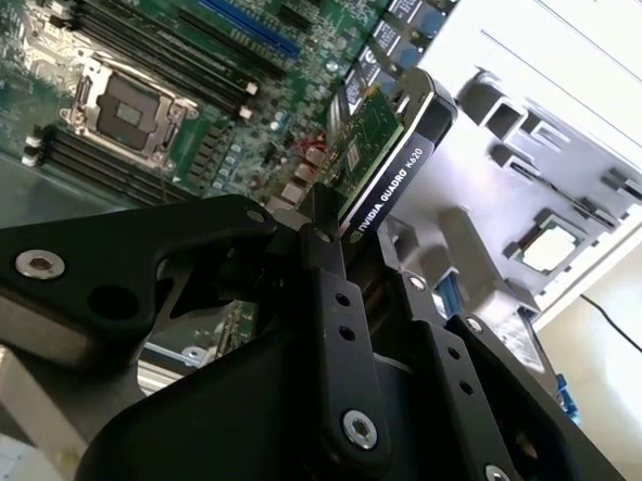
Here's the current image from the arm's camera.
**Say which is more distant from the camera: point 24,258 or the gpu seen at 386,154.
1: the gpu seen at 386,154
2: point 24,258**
1

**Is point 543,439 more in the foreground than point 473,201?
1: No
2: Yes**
2

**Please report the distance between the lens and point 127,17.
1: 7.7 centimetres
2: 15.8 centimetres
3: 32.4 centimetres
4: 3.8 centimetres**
3

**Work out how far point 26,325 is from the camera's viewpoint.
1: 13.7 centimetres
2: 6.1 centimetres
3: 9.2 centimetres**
2

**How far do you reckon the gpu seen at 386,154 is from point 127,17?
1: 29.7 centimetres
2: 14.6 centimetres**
1

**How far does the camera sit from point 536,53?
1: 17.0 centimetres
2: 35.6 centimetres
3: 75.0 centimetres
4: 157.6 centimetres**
2

